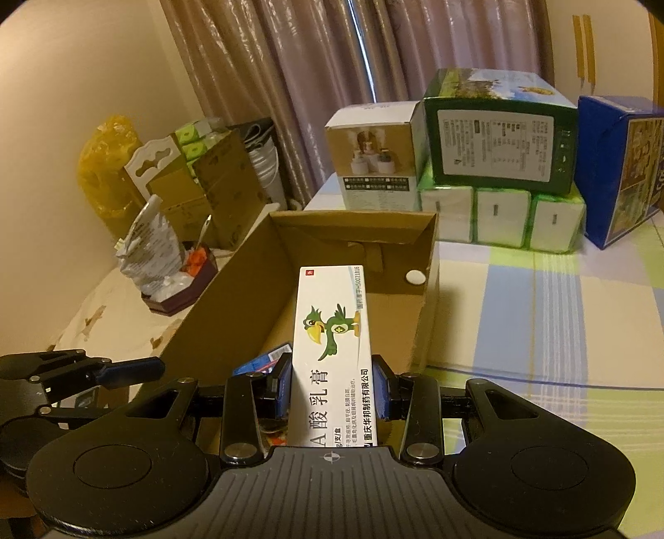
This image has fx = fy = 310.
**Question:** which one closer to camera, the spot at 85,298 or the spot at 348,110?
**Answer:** The spot at 348,110

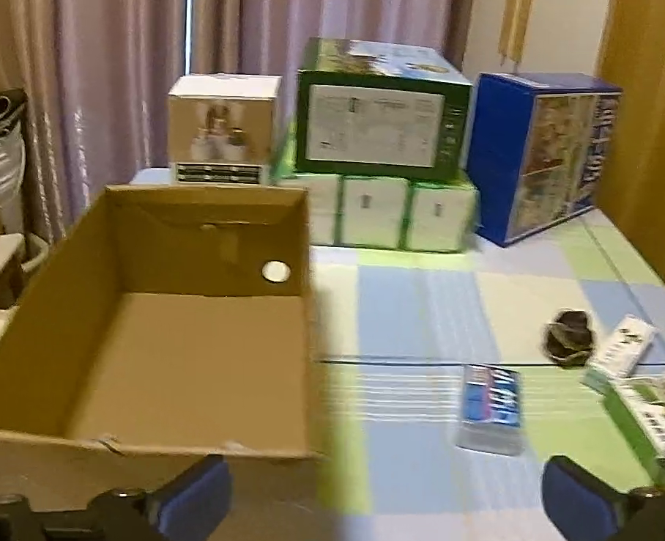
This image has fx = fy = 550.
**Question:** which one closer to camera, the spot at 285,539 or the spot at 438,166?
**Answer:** The spot at 285,539

